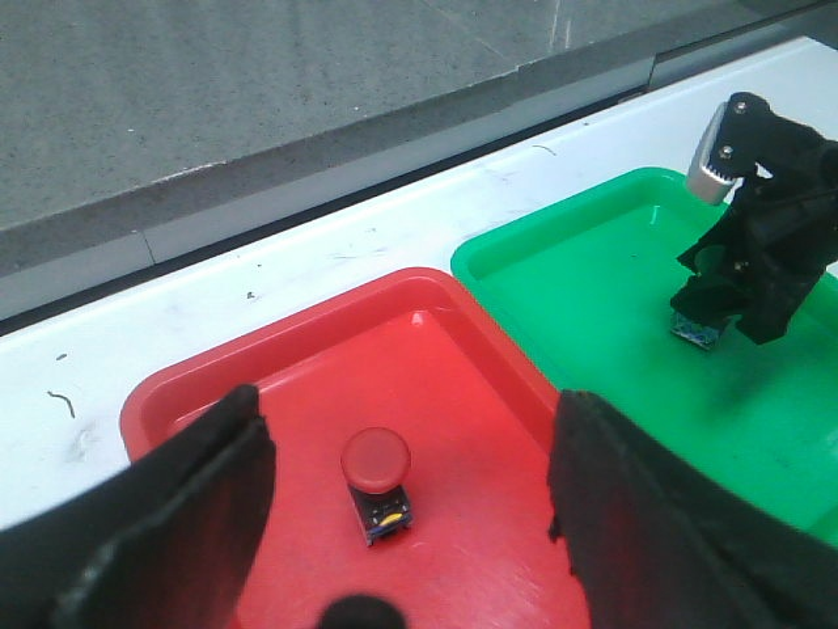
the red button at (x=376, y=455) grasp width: 0.037 meters
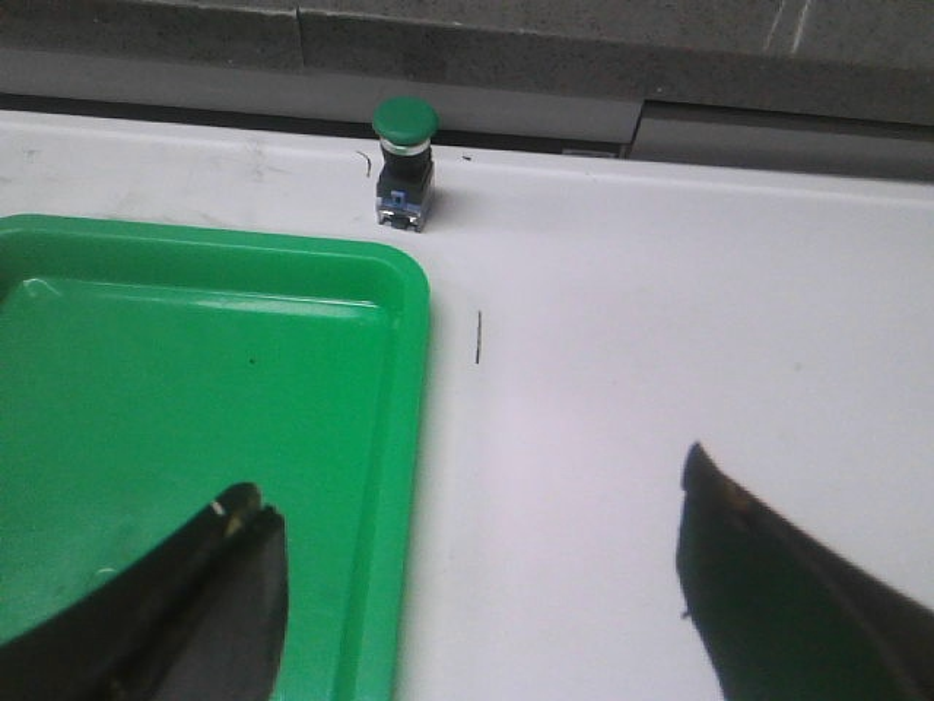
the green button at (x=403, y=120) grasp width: 0.037 meters
